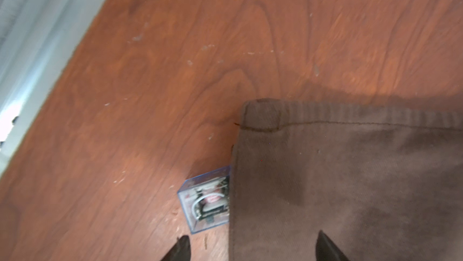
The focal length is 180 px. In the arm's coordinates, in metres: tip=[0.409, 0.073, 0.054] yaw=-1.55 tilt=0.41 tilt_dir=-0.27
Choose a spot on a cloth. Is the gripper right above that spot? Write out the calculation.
Cloth: at (401, 180)
Where the gripper would land: (249, 205)
Gap right in the image ≈ 0.113 m
Gap up in the image ≈ 0.016 m
Image right, in the arm's axes = (cos(yaw), sin(yaw)) = (cos(-1.55), sin(-1.55)) = (0.021, -1.000)
Image up, in the arm's axes = (-sin(yaw), cos(yaw)) = (1.000, 0.021)
Move = gap right × image right + gap up × image up = 0.113 × (0.021, -1.000) + 0.016 × (1.000, 0.021) = (0.018, -0.113) m
New position = tip + move = (0.409, 0.073) + (0.018, -0.113) = (0.427, -0.040) m
Length of the move = √(0.018² + (-0.113)²) = 0.114 m
Lined up (within 0.02 m)? 0.114 ≥ 0.02, so no
